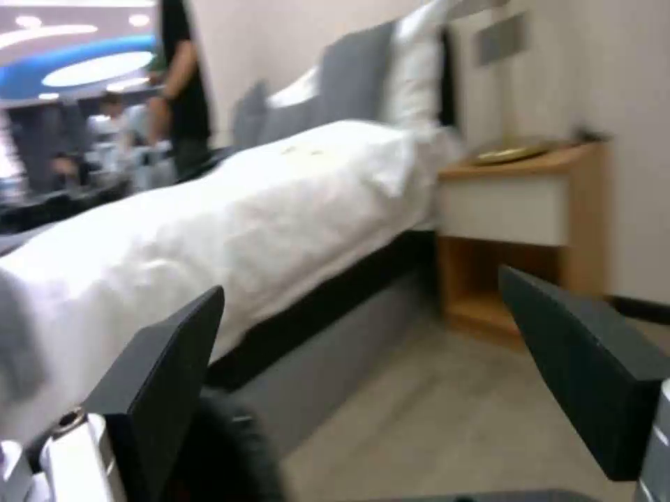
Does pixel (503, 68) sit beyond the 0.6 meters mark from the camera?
Yes.

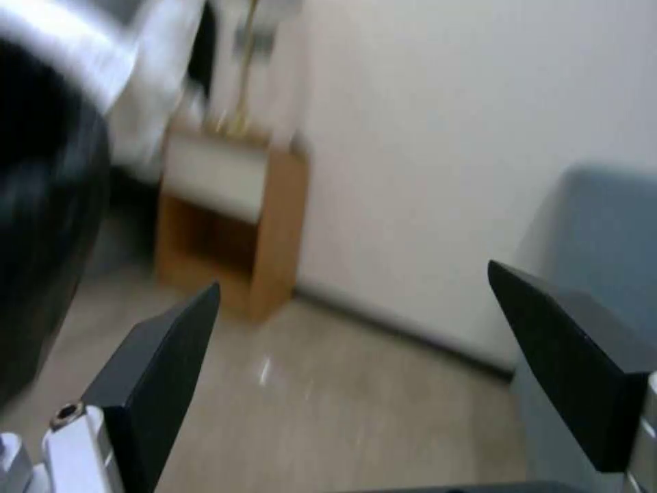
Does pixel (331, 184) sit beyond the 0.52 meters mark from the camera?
Yes.

